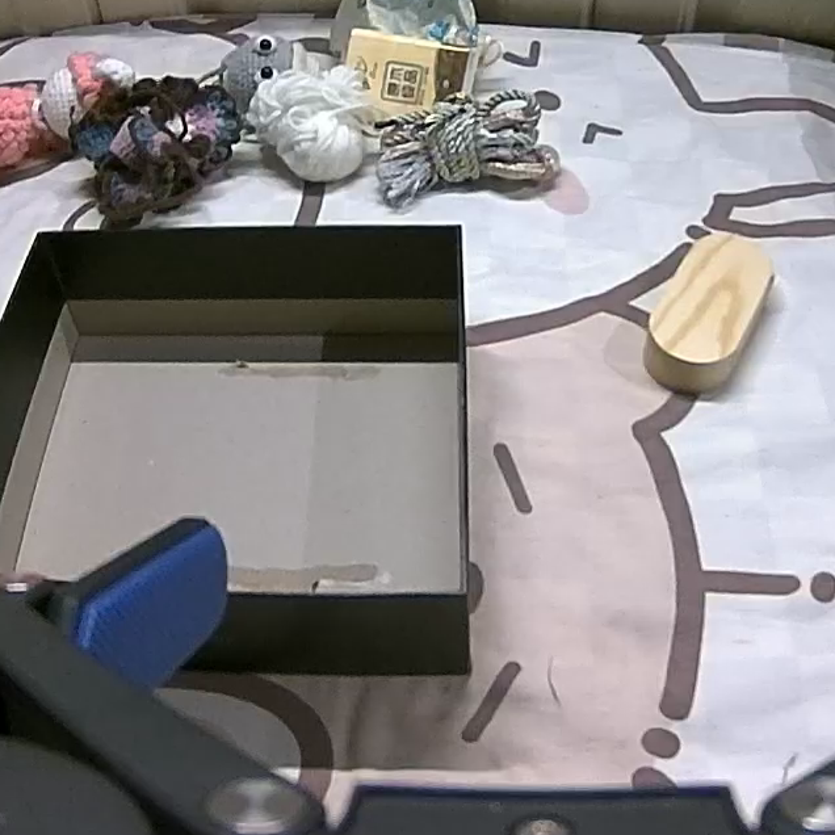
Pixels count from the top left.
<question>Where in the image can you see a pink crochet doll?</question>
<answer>column 4, row 122</answer>
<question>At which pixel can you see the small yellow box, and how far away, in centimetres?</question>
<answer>column 398, row 68, 54.3 centimeters</answer>
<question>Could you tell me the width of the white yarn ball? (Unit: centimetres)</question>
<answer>6.8</answer>
